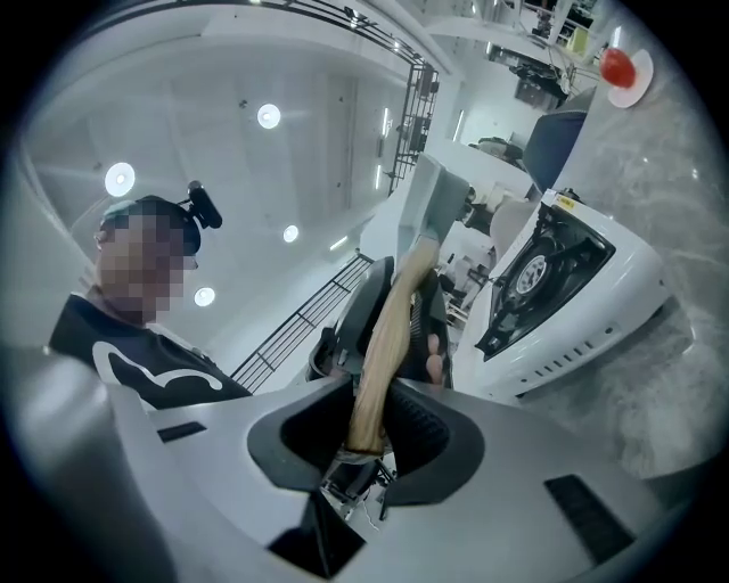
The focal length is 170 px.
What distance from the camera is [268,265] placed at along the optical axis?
4981 millimetres

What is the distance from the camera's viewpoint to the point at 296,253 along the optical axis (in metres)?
5.694

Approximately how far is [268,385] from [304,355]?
1.052 m

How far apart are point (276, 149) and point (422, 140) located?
4080mm

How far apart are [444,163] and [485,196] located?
1062 millimetres

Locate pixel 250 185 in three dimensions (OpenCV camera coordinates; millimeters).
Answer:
(-3049, -2741, 3502)

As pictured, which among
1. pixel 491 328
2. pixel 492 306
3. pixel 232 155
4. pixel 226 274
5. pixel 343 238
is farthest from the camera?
pixel 343 238

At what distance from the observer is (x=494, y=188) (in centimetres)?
244.0

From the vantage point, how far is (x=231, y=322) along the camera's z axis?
406.4cm

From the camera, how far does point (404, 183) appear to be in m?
3.438

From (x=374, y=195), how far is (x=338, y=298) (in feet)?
19.256

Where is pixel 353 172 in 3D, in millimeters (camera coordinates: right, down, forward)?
(-584, -4797, 6127)

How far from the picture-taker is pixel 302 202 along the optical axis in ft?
16.656

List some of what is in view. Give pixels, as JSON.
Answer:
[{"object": "stove", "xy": [558, 274]}, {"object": "handle", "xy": [387, 331]}]

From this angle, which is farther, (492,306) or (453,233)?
(453,233)

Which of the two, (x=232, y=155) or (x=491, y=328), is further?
(x=232, y=155)

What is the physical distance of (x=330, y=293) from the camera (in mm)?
4950

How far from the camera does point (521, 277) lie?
0.736 feet
